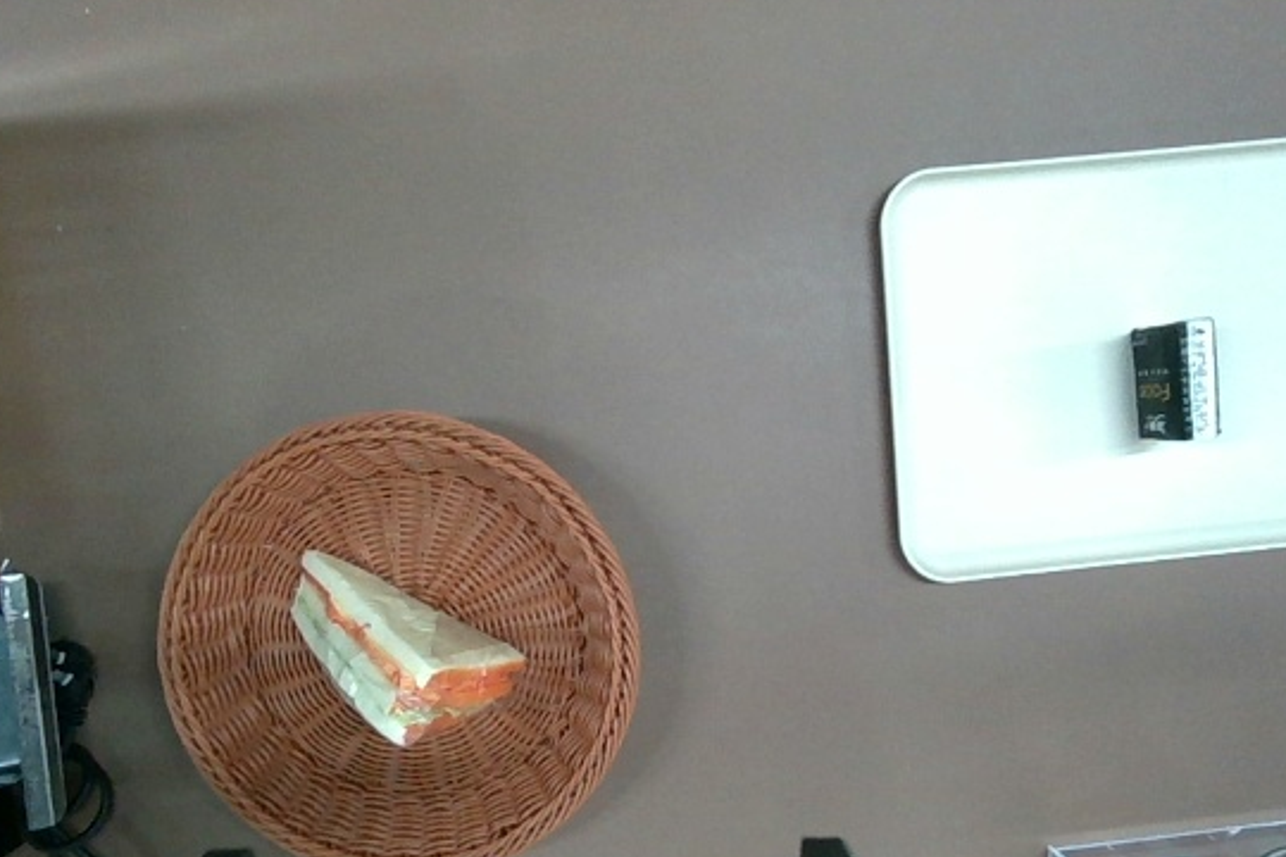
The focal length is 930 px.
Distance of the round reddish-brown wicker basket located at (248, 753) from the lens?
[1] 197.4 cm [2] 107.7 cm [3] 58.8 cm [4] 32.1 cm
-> [3] 58.8 cm
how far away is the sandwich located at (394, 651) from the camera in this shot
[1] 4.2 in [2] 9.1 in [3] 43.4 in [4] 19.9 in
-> [4] 19.9 in
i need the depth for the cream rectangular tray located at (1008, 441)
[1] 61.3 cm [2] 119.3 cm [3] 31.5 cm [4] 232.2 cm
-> [1] 61.3 cm
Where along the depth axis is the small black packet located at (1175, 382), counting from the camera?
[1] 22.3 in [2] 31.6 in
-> [1] 22.3 in
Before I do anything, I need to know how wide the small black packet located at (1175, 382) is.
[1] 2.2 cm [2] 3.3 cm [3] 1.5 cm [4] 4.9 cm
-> [4] 4.9 cm
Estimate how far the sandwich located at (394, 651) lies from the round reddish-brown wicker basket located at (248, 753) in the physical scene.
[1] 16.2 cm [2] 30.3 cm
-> [1] 16.2 cm
